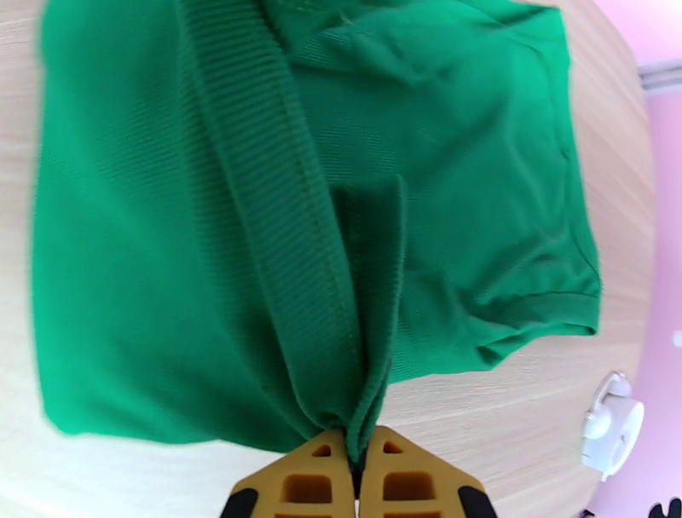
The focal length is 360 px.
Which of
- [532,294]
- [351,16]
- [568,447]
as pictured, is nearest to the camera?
[351,16]

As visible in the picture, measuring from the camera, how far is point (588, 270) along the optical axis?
0.220m

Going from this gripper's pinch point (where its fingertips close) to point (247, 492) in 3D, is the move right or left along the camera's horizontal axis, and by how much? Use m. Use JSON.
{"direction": "left", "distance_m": 0.023}

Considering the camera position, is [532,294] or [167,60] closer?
[167,60]

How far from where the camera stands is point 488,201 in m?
0.186

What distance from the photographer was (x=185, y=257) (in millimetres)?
119

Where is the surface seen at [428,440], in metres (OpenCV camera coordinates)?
(0.044, 0.099, 0.186)

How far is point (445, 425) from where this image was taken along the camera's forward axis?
0.190m

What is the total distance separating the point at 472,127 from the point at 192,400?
193 mm

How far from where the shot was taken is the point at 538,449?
236 mm

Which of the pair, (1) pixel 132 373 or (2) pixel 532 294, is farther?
(2) pixel 532 294

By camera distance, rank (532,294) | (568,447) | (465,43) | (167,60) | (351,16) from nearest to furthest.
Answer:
(167,60), (351,16), (465,43), (532,294), (568,447)

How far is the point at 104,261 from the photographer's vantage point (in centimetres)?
11.3

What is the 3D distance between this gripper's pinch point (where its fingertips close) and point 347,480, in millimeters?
25

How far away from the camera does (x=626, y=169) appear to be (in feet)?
0.926

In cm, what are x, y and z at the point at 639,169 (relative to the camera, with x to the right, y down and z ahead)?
(34.3, -11.7, 30.3)

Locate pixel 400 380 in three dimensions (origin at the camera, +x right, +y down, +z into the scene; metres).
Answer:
(0.023, 0.054, 0.166)

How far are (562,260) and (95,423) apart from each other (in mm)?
284

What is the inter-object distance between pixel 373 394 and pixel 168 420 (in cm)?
9.6

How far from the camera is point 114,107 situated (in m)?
0.102

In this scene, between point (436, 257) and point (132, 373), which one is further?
point (436, 257)

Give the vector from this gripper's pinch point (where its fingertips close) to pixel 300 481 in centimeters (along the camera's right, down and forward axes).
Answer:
(-1.4, -0.1, -2.1)

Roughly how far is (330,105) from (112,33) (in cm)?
10.9

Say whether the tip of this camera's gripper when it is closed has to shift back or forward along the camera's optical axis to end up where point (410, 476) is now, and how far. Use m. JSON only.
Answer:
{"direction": "back", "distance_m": 0.022}

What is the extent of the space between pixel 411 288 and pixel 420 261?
0.69 inches

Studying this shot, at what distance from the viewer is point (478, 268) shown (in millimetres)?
184
